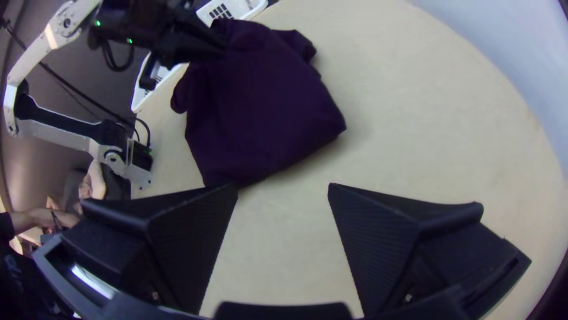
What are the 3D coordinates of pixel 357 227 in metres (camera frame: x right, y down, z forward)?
(0.029, 0.037, 0.073)

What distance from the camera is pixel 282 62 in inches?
9.78

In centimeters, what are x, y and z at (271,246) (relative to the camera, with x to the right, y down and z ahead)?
(-1.5, 13.0, 21.4)

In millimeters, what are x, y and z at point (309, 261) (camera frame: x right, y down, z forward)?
(27, 137, 191)

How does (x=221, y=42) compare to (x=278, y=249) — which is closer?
(x=278, y=249)

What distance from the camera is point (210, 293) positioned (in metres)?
0.208

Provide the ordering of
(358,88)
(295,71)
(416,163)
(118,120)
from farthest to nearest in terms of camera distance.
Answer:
1. (118,120)
2. (358,88)
3. (295,71)
4. (416,163)

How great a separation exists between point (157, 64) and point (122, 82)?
1.119m

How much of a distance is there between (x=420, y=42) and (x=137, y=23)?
40.6cm

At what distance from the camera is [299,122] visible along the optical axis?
8.46 inches

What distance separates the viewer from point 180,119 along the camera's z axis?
39.1 centimetres

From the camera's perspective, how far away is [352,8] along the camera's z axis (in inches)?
13.48

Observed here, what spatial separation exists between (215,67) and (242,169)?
0.539 ft

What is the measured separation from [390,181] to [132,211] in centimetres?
22.1

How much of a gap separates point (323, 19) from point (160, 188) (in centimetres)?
46.5

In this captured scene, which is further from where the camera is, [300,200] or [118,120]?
[118,120]

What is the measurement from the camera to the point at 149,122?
45.5 centimetres

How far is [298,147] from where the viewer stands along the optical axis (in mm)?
215

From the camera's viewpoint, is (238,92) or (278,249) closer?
(278,249)

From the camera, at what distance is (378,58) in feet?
0.876

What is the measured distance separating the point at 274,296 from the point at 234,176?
0.507ft

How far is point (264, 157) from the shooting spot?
0.227 m

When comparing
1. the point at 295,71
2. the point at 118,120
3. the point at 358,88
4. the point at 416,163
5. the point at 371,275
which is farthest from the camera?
the point at 118,120
